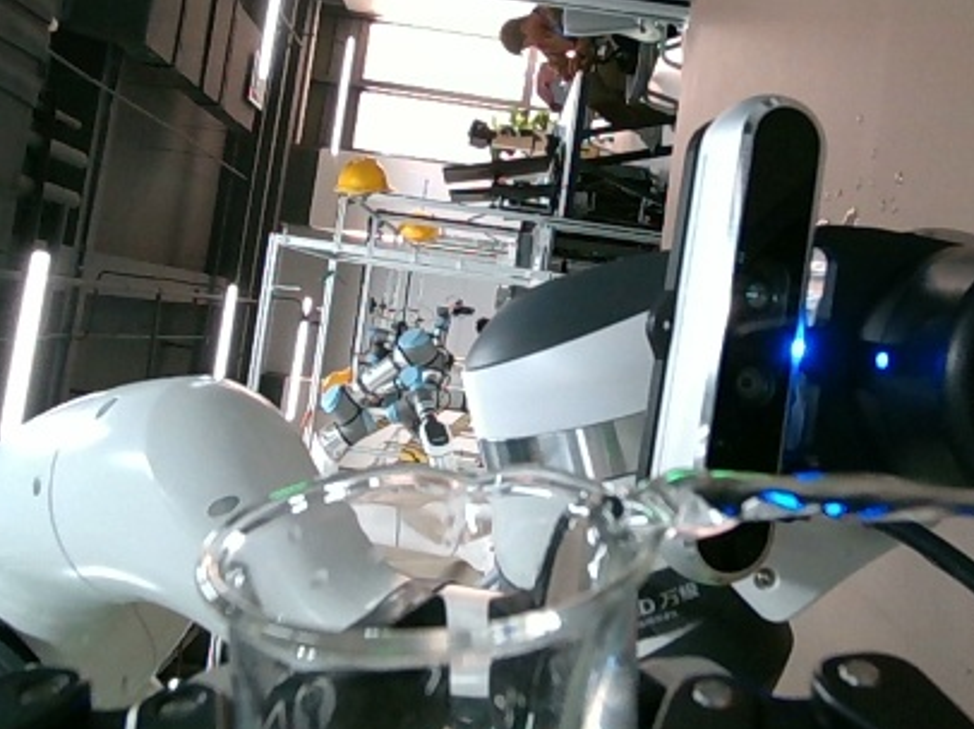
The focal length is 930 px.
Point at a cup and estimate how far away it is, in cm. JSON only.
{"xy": [389, 725], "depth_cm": 10.1}
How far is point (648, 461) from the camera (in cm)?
24.2
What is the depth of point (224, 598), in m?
0.108
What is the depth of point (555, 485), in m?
0.141
